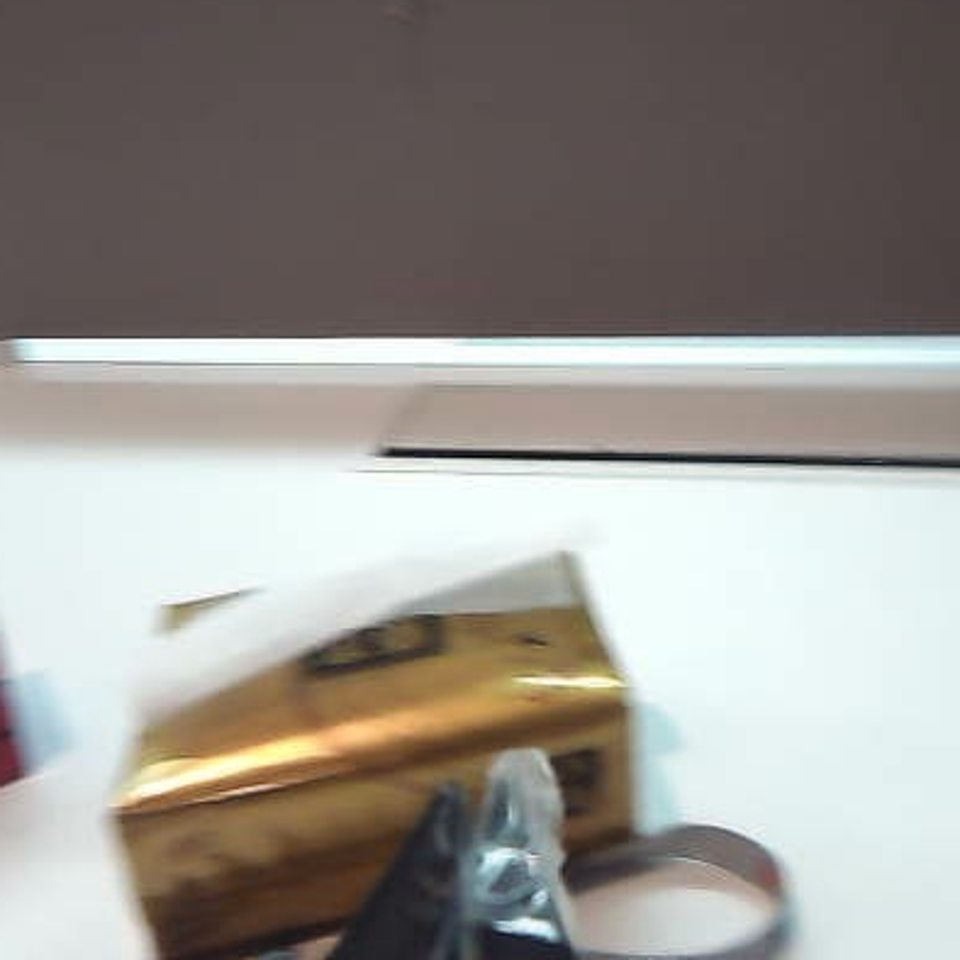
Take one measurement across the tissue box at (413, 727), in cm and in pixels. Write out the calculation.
True size ~ 13.3 cm
Edges: (111, 808), (622, 672)
Apparent size = sqrt((622 - 111)**2 + (808 - 672)**2) = 529 px
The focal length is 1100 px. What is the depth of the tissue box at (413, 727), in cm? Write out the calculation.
Distance from the camera = focal length * true size / apparent size = 1100 * 13.3 / 529 = 27.7 cm
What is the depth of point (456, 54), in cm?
62.0
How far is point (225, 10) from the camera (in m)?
0.63
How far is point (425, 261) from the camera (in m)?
0.67
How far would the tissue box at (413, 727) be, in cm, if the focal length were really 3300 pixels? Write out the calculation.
Distance from the camera = focal length * true size / apparent size = 3300 * 13.3 / 529 = 83.0 cm
